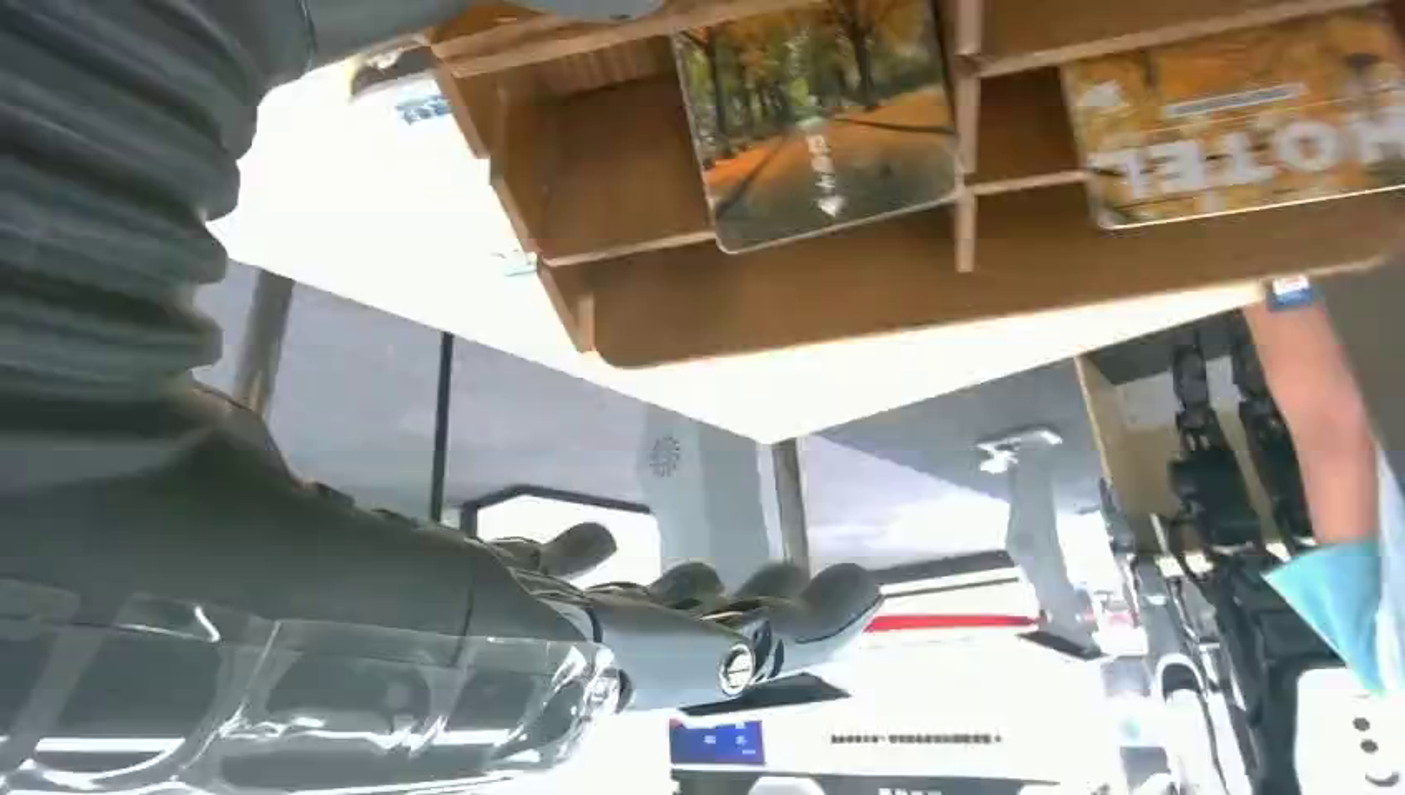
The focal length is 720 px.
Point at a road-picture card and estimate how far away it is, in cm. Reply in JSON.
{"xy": [817, 100], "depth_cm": 15.3}
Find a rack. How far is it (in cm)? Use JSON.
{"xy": [564, 91], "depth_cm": 19.1}
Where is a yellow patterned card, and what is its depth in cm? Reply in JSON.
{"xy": [1246, 120], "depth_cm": 14.0}
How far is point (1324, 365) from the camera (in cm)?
69.2
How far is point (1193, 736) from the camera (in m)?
1.66
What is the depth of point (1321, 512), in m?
0.73
